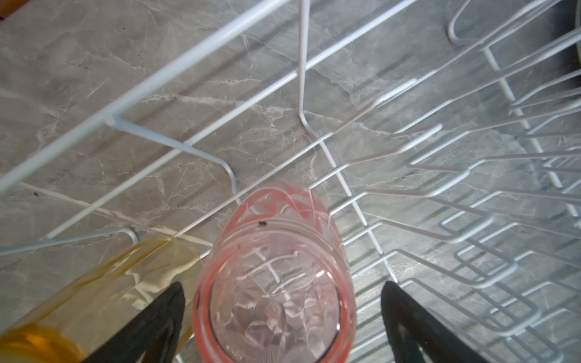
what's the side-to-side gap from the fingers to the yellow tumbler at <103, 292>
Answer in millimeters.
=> 94 left
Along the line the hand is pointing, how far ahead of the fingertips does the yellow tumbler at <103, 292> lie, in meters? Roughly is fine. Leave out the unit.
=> 0.01
